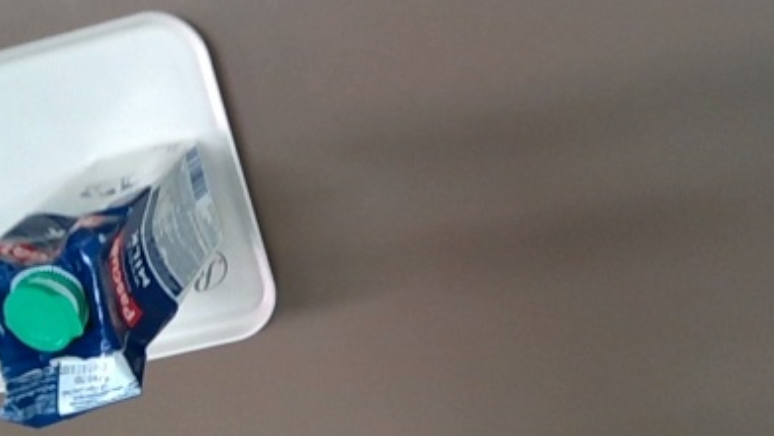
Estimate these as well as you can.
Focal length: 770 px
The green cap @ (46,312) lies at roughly 30.9cm from the camera.
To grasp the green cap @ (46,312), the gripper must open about 3.3cm.
